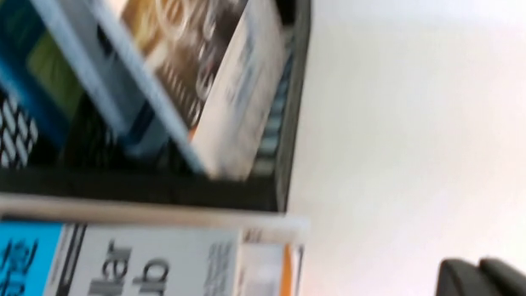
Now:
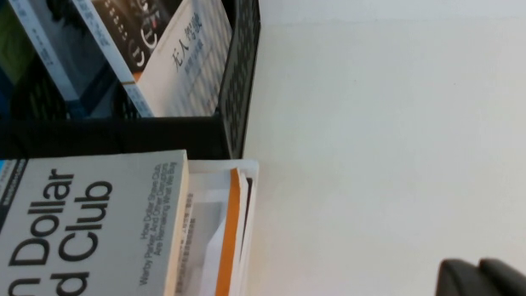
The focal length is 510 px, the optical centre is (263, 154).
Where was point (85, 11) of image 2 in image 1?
[144, 83]
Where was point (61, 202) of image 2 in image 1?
[120, 282]
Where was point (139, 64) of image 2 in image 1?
[194, 120]
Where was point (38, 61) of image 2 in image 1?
[87, 95]
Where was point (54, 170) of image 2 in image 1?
[111, 242]
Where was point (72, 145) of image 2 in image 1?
[124, 191]
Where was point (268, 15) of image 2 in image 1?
[320, 17]
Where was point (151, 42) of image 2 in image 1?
[205, 88]
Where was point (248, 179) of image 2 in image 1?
[300, 247]
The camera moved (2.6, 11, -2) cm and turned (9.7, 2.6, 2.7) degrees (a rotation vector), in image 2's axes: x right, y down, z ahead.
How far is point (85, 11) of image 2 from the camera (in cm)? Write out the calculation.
Match in image 1: (144, 83)
Lens distortion: small
Without the rotation = (144, 83) rotated by (-9.7, -2.6, -2.7) degrees = (119, 176)
Disparity in y = 176 − 11 = 165 px
Pixels from centre = 176 − 154 = 22 px
Depth = (focal length × move down − pixels from centre × move ahead) ÷ disparity = (510 × 11 − 22 × (-2)) ÷ 165 = (5610 − (-44)) ÷ 165 = 5654 ÷ 165 = 34.3 cm
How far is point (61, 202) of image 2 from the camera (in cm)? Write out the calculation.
Match in image 1: (120, 282)
Lens distortion: small
Without the rotation = (120, 282) rotated by (-9.7, -2.6, -2.7) degrees = (94, 389)
Disparity in y = 389 − 202 = 187 px
Pixels from centre = 389 − 154 = 235 px
Depth = (focal length × move down − pixels from centre × move ahead) ÷ disparity = (510 × 11 − 235 × (-2)) ÷ 187 = (5610 − (-470)) ÷ 187 = 6080 ÷ 187 = 32.5 cm
